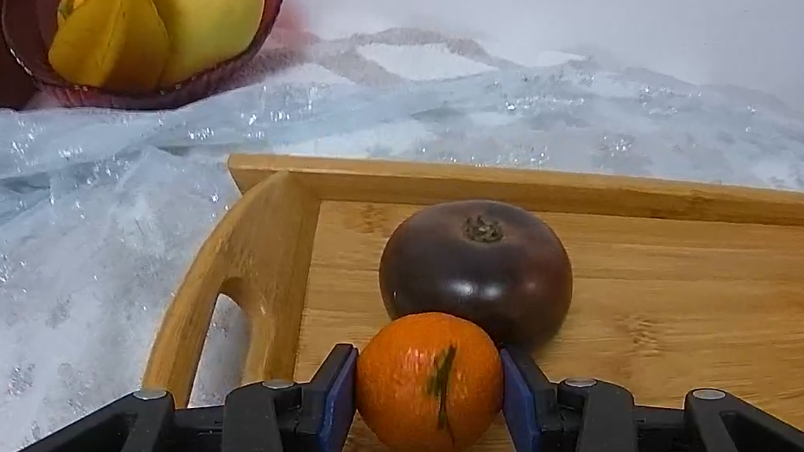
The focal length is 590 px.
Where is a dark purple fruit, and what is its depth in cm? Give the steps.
Pixel: (476, 265)
Edge pixels: (385, 244), (572, 292)
Apparent size = sqrt((572 - 385)^2 + (292 - 244)^2) = 193 px
Real size: about 6.4 cm
Distance = focal length * real size / apparent size = 590 * 6.4 / 193 = 19.6 cm
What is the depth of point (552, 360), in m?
0.206
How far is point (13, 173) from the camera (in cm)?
25.7
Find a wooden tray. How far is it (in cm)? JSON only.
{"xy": [593, 180], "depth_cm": 27.6}
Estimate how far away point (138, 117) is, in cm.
29.1
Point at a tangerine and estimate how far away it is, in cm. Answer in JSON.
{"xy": [427, 388], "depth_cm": 12.4}
